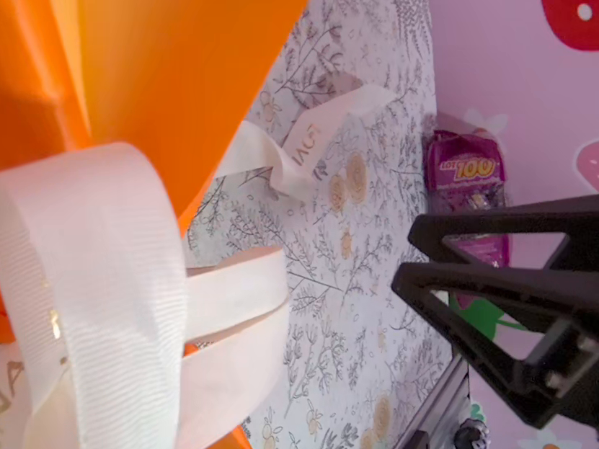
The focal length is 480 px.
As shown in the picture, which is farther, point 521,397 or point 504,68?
point 504,68

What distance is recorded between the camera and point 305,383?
345 millimetres

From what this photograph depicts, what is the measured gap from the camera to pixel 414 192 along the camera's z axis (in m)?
0.566

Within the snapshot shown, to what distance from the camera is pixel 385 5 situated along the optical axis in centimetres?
51.3

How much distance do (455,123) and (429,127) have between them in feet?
0.322

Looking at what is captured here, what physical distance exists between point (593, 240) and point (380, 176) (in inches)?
9.29

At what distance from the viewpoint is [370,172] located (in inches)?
18.26

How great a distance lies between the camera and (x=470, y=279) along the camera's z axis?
0.231 m

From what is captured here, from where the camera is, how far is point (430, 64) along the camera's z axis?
62.9 cm

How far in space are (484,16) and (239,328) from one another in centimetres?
61.7

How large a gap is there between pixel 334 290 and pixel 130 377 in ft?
1.056

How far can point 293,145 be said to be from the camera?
0.343 m

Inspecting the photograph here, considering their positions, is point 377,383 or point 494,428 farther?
point 494,428

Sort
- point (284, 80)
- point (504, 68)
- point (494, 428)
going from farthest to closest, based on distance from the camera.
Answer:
1. point (494, 428)
2. point (504, 68)
3. point (284, 80)

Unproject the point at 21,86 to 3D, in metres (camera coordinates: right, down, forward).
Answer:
(-0.054, -0.026, 0.087)

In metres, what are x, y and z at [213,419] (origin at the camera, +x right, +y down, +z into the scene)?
(-0.025, 0.056, 0.142)

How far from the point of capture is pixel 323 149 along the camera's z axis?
383 millimetres

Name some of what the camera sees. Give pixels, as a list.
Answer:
- single cream ribbed ribbon (101, 286)
